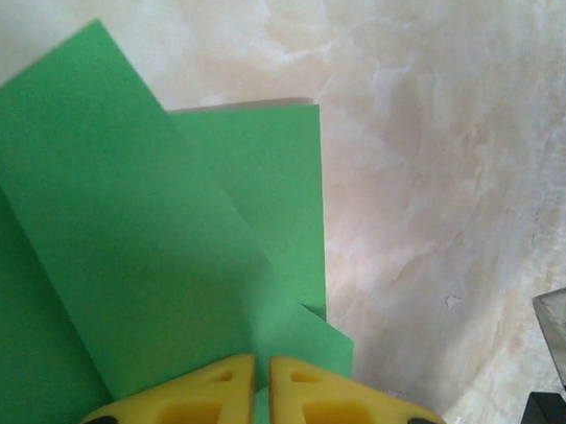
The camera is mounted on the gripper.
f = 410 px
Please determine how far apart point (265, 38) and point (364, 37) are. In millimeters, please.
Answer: About 37 millimeters.
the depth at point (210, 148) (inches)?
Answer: About 3.2 inches.
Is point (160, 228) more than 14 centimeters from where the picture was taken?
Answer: No.
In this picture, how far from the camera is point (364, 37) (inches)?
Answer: About 4.4 inches.
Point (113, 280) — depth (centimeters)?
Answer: About 6.8 centimeters.
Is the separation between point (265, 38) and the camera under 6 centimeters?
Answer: No.
